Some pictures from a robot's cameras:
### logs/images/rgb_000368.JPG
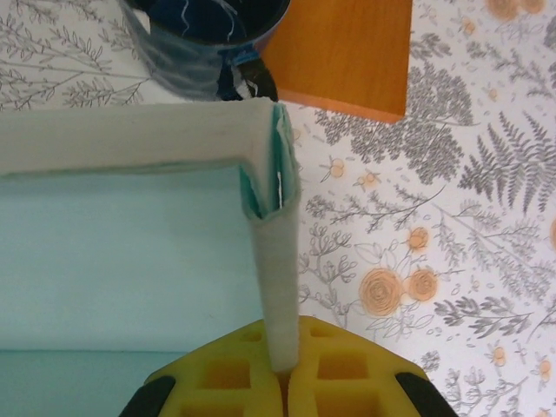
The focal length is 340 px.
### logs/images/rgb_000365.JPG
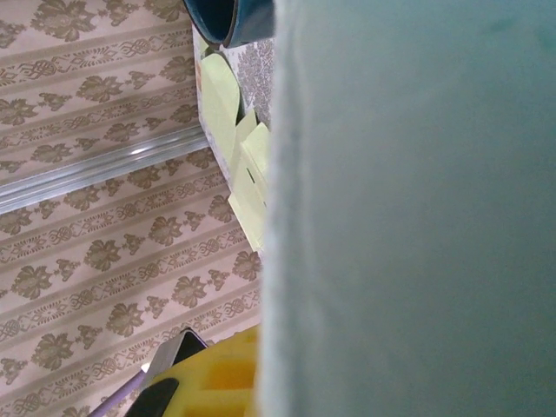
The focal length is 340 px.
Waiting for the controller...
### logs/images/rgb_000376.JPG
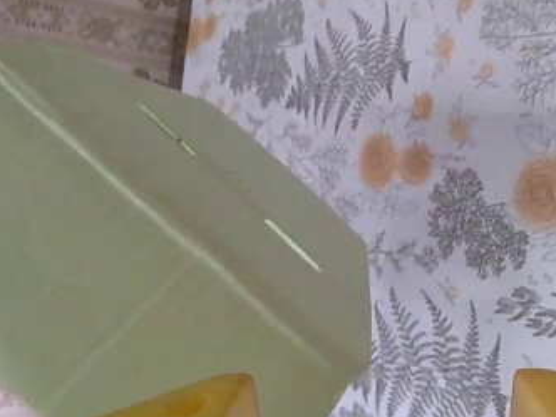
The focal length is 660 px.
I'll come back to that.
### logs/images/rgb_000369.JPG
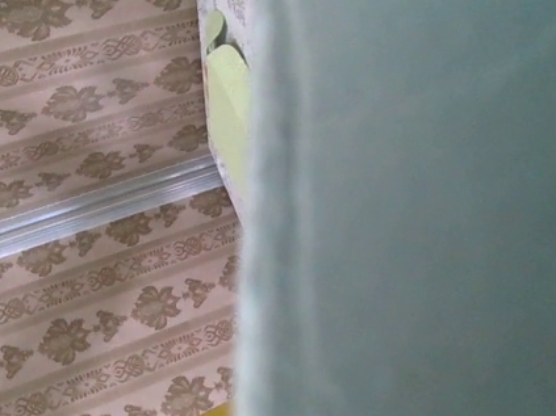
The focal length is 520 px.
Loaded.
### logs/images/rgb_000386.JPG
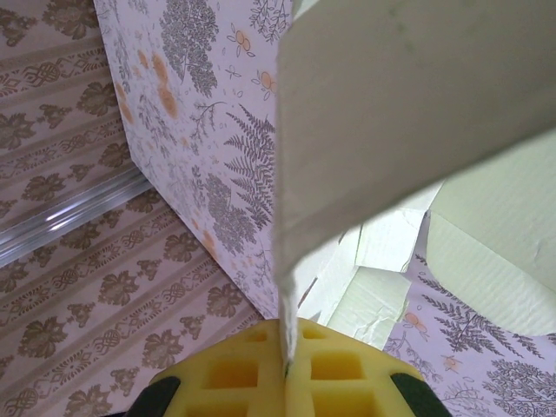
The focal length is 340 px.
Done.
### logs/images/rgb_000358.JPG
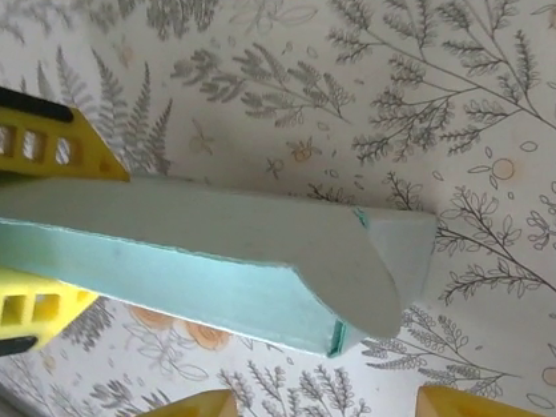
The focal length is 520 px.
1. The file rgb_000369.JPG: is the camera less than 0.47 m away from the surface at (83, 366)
Nope.
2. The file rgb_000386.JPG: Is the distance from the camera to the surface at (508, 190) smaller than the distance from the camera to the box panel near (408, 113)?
Nope.
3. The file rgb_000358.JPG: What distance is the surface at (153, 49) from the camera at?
About 0.303 m.
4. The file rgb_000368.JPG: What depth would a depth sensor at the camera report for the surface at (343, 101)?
About 0.255 m.
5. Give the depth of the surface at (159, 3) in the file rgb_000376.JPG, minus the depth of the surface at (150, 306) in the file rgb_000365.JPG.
0.136 m.
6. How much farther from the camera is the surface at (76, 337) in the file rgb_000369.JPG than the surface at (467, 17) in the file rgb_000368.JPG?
0.414 m.
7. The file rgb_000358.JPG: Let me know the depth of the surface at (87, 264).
About 0.185 m.
